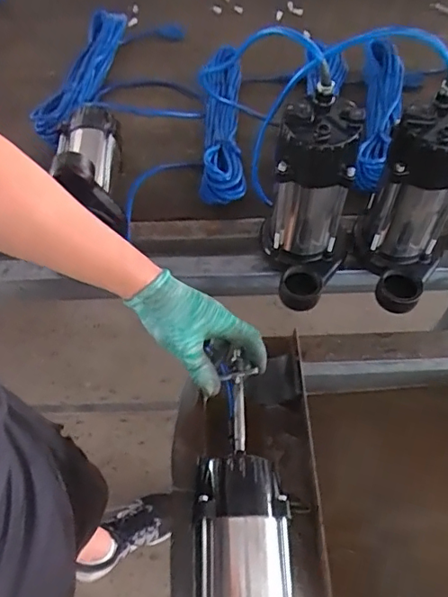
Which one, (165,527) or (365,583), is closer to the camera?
(365,583)

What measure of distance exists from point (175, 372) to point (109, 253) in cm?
109.0

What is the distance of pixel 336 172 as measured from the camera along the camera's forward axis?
57.7 centimetres

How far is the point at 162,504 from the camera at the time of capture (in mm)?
1303

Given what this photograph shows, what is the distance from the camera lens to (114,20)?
1.07 m

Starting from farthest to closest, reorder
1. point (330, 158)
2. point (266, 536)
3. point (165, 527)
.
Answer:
1. point (165, 527)
2. point (330, 158)
3. point (266, 536)

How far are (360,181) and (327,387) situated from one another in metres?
0.34

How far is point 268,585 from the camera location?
466 mm

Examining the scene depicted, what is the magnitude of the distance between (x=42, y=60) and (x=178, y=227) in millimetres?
648

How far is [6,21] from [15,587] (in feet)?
3.91

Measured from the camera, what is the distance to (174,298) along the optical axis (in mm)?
542

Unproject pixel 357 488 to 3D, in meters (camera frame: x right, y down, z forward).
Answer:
(0.185, 0.262, 0.724)

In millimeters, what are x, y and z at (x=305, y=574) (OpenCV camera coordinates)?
(84, 286, 542)

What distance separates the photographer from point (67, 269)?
0.53 meters

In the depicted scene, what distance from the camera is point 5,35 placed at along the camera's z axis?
1165mm

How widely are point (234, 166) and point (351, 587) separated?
24.60 inches

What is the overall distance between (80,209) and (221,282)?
29.0 cm

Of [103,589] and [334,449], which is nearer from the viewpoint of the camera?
[334,449]

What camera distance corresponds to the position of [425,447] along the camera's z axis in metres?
0.72

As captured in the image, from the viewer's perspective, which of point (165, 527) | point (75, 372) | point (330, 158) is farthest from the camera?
point (75, 372)

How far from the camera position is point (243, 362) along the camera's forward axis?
0.60 meters

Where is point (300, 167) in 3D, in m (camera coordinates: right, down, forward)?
(0.087, -0.147, 0.588)

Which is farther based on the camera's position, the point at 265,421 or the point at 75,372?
the point at 75,372
